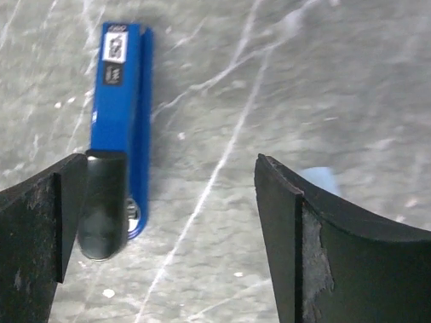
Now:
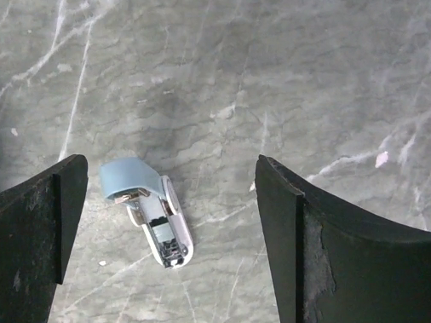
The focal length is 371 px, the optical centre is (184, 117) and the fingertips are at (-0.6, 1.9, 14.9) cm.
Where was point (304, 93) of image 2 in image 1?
out of view
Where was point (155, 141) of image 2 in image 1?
[311, 162]
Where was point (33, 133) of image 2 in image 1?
[198, 139]
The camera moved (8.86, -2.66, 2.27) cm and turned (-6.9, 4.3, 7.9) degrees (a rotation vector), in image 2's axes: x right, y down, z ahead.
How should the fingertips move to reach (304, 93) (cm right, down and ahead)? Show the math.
In image 1: out of view, so can't triangulate
Depth by eye: about 23.6 cm
Right of the camera = (x - centre x) * depth / focal length = (304 - 184) * 23.6 / 371 = 7.6 cm
Down from the camera = (y - centre y) * depth / focal length = (93 - 117) * 23.6 / 371 = -1.5 cm
From the fingertips = (right, down, depth) - fingertips = (7.6, -1.5, 23.6) - (-0.6, 1.9, 14.9) = (8.2, -3.4, 8.7) cm
If I closed now, would that point be between the fingertips? no
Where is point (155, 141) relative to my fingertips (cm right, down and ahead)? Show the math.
In image 1: (311, 162)
Lens distortion: small
With the camera's turn undone = (311, 162) rotated by (6.9, -4.3, -7.9) degrees = (282, 101)
Disparity in x = 282 - 155 = 127 px
Pixels from centre = 282 - 184 = 98 px
Depth = (focal length * move right - pixels from centre * move ahead) / disparity = (371 * 8.86 - 98 * 2.27) / 127 = (3287.06 - 222.46) / 127 = 3064.6 / 127 = 24.1 cm
Right of the camera = (x - centre x) * depth / focal length = (155 - 184) * 24.1 / 371 = -1.9 cm
Down from the camera = (y - centre y) * depth / focal length = (141 - 117) * 24.1 / 371 = 1.6 cm
From the fingertips = (right, down, depth) - fingertips = (-1.9, 1.6, 24.1) - (-0.6, 1.9, 14.9) = (-1.3, -0.3, 9.2) cm
If I closed now, would that point be between the fingertips? no
